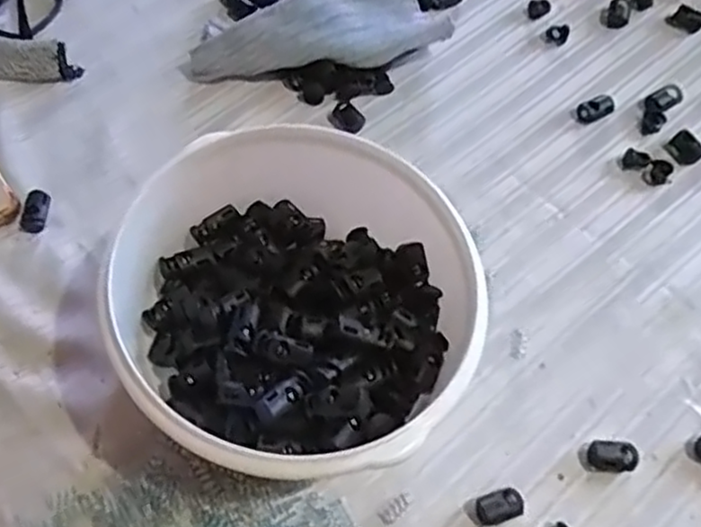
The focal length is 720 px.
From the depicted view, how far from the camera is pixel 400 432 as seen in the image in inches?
11.20

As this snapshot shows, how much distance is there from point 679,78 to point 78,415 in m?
0.42

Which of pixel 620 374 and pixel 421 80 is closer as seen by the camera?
pixel 620 374

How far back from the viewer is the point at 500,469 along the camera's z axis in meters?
0.36

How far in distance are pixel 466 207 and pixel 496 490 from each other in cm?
15.9

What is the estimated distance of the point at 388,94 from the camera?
18.25 inches

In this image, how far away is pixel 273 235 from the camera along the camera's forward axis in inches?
14.71

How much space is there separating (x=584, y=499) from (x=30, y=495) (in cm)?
26.3

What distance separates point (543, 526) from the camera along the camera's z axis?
35.0 cm

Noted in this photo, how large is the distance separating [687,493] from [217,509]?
0.729ft

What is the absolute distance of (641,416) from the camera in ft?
1.26

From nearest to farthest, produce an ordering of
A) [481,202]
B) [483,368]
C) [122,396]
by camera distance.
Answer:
[122,396] → [483,368] → [481,202]

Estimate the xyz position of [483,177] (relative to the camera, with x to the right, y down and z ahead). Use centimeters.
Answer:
(7.6, -5.1, 44.2)

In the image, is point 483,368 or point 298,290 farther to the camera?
point 483,368

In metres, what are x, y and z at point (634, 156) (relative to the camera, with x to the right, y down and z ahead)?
(0.164, -0.063, 0.455)

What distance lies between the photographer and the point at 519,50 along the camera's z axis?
494 mm

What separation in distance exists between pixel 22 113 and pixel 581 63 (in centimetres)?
36.3

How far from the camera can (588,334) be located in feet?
1.32

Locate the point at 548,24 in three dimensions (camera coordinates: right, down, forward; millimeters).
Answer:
(129, -159, 506)

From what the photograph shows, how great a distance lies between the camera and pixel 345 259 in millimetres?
362

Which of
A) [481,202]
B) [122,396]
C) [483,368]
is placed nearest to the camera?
[122,396]

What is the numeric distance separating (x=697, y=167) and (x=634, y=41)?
0.10 metres

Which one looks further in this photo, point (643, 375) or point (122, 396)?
point (643, 375)
